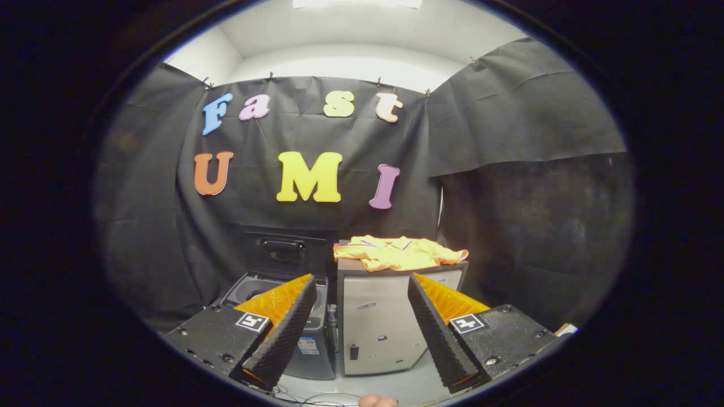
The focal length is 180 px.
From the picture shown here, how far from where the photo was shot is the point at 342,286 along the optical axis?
407 mm

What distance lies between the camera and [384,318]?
1.434ft

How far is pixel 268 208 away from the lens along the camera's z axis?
93.3cm

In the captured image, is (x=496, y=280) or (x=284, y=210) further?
(x=284, y=210)

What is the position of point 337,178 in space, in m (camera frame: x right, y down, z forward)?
(-0.166, -0.179, 1.010)

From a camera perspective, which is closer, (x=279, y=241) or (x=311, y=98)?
(x=279, y=241)

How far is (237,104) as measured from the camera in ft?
2.740

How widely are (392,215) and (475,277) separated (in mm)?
639

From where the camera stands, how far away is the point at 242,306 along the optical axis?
7.6 cm

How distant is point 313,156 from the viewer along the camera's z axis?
97.2 centimetres

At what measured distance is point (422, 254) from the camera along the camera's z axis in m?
0.534

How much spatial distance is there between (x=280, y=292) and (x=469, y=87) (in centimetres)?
117.6

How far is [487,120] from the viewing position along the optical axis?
61.2cm

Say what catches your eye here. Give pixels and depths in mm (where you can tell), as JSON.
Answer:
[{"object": "cable", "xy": [317, 403]}, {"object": "small top-loading washing machine", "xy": [313, 345]}, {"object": "pale cabinet", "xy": [385, 322], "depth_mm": 439}, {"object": "yellow-orange garment", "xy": [399, 252], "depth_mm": 557}]

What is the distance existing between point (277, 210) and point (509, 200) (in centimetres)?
116.6

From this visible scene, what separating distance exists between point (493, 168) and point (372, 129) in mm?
738

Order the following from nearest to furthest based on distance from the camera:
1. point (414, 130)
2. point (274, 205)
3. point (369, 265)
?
1. point (369, 265)
2. point (274, 205)
3. point (414, 130)

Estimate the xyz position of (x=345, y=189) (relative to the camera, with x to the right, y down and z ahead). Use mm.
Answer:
(-121, -106, 1022)
